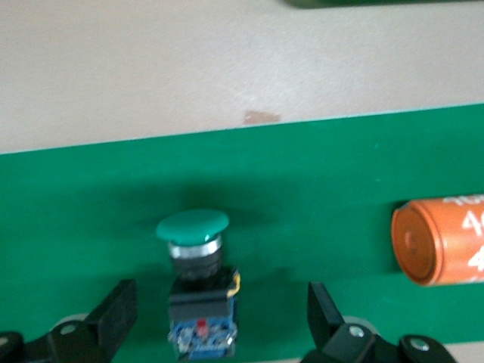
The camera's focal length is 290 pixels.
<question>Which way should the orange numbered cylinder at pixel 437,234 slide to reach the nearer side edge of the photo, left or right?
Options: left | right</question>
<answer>right</answer>
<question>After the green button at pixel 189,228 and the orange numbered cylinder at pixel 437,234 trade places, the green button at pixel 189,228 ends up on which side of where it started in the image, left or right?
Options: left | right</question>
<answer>right</answer>
